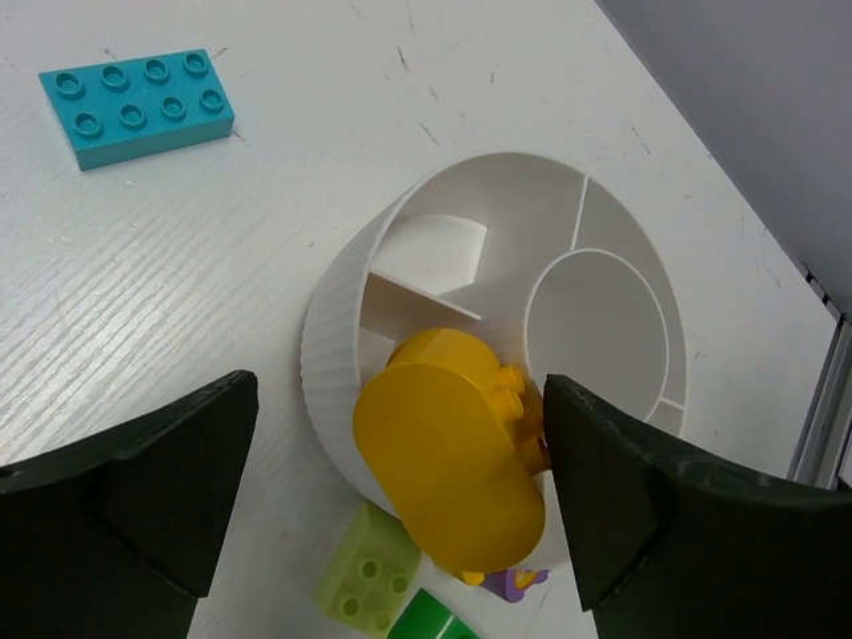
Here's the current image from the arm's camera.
[request] would sliding the white bowl seen at (x=338, y=333) to the right take it further from the gripper? Reply YES or NO.
[reply] NO
[request] If the gripper stays put, must the orange brick seen at (x=446, y=453) move to the right to align with it? Reply YES or NO.
[reply] NO
[request] Which way in the image, up or down, should the robot move the white bowl seen at (x=338, y=333) to put it at the orange brick seen at (x=446, y=453)?
[reply] Down
